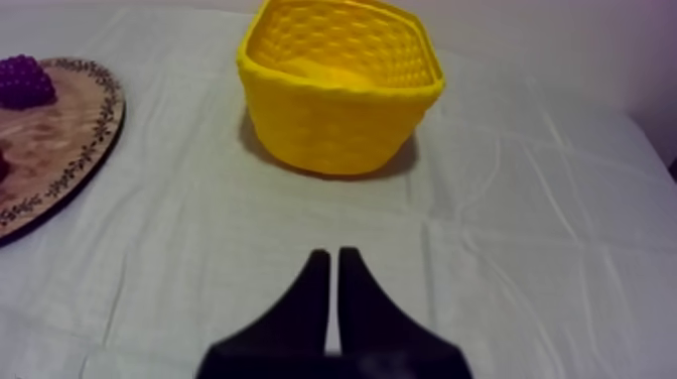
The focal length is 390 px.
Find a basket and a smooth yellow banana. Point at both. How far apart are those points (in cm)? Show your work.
Basket: at (337, 121), depth: about 30.5 cm
Smooth yellow banana: at (317, 68), depth: about 47.9 cm
Gap in the image plane: about 10.6 cm
Depth gap = 47.9 - 30.5 = 17.4 cm
Distance = sqrt(gap in the image plane^2 + depth gap^2) = sqrt(10.6^2 + 17.4^2) = 20.4 cm
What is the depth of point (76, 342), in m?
0.210
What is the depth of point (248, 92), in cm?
31.2
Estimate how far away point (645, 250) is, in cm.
39.9
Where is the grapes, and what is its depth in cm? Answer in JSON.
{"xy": [22, 80], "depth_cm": 32.3}
